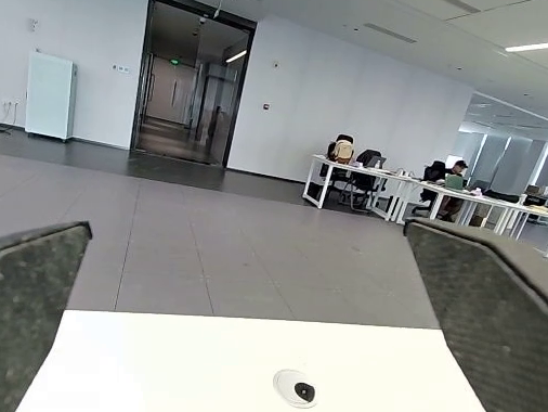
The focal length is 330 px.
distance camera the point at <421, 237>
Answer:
Looks like 8.7 cm.
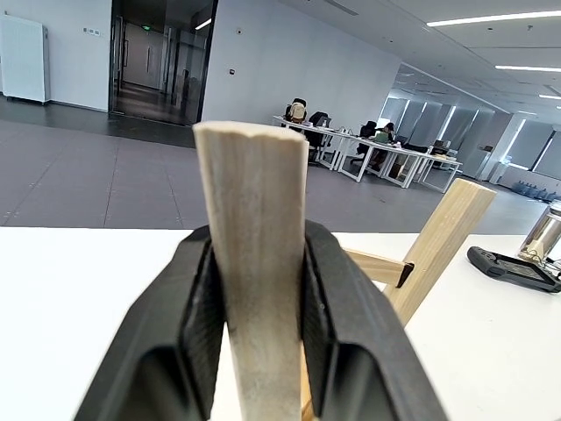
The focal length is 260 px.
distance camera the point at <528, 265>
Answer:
Looks like 71.7 cm.
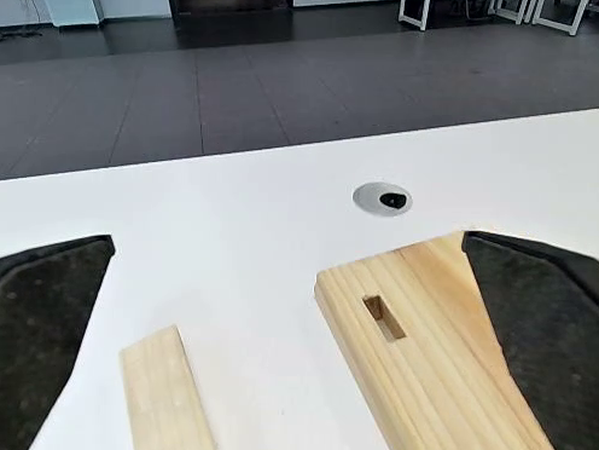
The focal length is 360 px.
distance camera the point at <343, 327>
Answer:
Looks like 24.6 cm.
